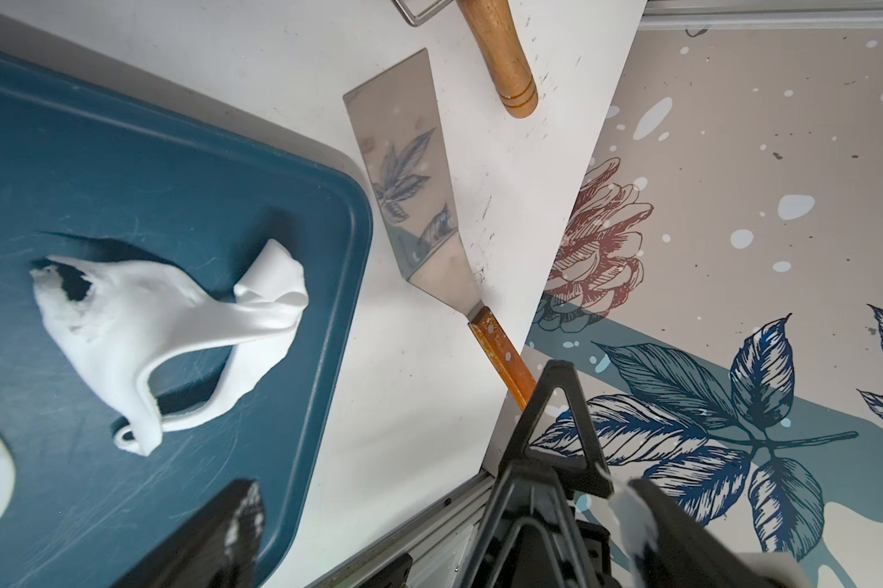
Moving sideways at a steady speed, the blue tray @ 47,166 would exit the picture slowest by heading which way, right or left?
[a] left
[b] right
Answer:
b
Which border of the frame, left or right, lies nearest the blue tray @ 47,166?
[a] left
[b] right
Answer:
a
